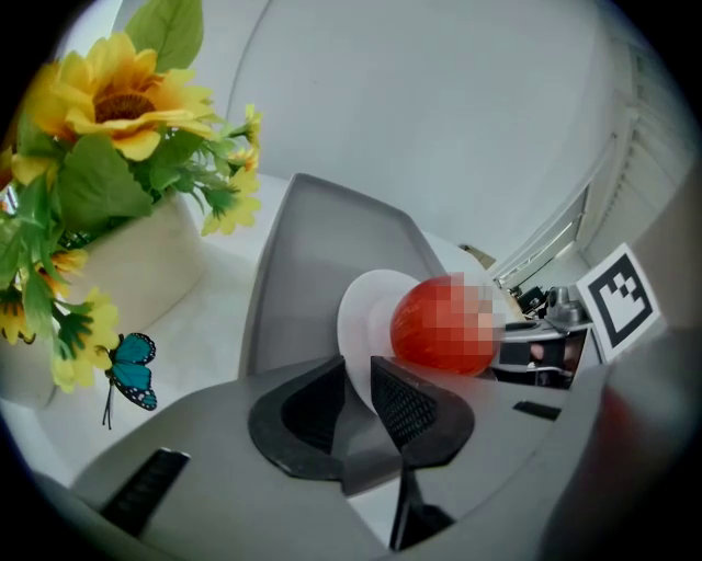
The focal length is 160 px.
From this vantage point, how far off is the spot at (x=454, y=221)? I need it in inches. 25.2 inches
Is the camera more than 30 inches away from the spot at (x=439, y=185)? (Y/N) N
Depth to the spot at (x=404, y=342), please. I need it in inches. 4.6 inches
Tell me if the spot at (x=403, y=347) is farther away than the spot at (x=307, y=168). (Y/N) N
i need the depth for the spot at (x=410, y=248)
I need it in inches. 11.0 inches
